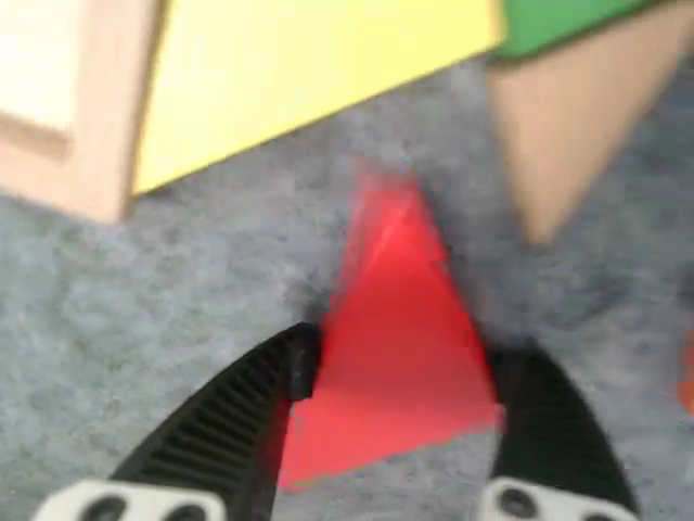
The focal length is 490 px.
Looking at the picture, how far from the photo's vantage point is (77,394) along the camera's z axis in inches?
5.19

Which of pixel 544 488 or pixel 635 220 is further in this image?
pixel 635 220

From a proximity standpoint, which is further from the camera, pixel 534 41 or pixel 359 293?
pixel 359 293

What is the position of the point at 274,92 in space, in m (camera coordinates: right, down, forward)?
(-0.014, -0.027, 0.080)

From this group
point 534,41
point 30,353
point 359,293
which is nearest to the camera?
point 534,41

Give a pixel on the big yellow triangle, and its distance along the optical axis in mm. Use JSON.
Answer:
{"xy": [316, 76], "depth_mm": 78}

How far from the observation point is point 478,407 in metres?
0.113

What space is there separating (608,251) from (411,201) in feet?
0.144

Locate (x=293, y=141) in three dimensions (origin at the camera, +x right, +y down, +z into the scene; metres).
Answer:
(-0.012, -0.023, 0.092)

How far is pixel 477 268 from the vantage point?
0.342 ft

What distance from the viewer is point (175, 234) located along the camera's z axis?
10.5 centimetres

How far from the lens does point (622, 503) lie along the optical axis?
0.249 feet

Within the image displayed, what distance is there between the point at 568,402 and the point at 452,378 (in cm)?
2.4

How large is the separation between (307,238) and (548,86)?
0.053 metres

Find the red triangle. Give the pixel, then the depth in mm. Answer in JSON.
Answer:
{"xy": [396, 359], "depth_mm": 106}

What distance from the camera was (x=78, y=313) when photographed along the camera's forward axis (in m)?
0.118

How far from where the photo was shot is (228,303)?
11.3cm

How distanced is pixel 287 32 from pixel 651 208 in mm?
74

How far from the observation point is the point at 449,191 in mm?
96
